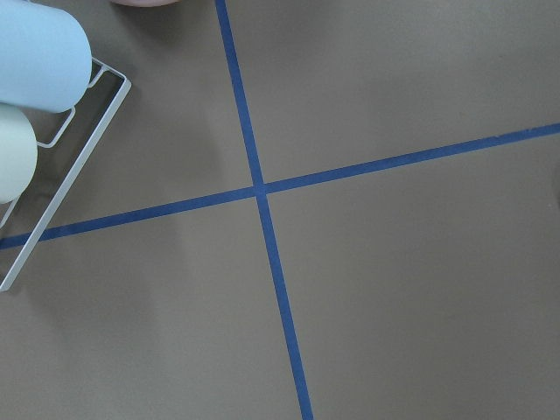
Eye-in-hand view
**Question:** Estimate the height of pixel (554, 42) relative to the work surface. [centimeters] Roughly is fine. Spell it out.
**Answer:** Zero centimetres

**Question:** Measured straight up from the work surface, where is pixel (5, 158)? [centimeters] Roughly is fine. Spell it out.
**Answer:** Eleven centimetres

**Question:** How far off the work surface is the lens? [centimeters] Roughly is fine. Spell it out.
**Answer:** Thirty-eight centimetres

